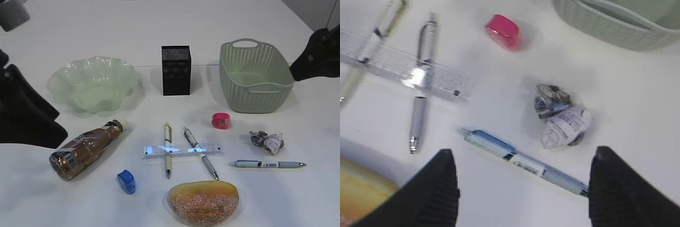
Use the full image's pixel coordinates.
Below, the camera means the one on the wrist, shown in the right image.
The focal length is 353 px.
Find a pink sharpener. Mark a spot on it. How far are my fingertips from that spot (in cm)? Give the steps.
Where the fingertips would meet: at (520, 158), depth ~ 12.1 cm
Pink sharpener: at (502, 31), depth ~ 34.7 cm
Ahead = object depth - fingertip depth = 34.7 - 12.1 = 22.6 cm
Right of the fingertips ~ -2.0 cm
Down from the fingertips ~ -7.6 cm
Straight-line distance = sqrt(ahead**2 + right**2 + down**2) = sqrt(22.6**2 + (-2.0)**2 + (-7.6)**2) = 23.9 cm
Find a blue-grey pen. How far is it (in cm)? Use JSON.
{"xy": [523, 162], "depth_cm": 33.9}
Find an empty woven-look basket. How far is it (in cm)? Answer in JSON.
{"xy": [616, 17], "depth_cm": 30.6}
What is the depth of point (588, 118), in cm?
33.7
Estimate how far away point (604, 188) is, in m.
0.10
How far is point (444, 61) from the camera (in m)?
0.38
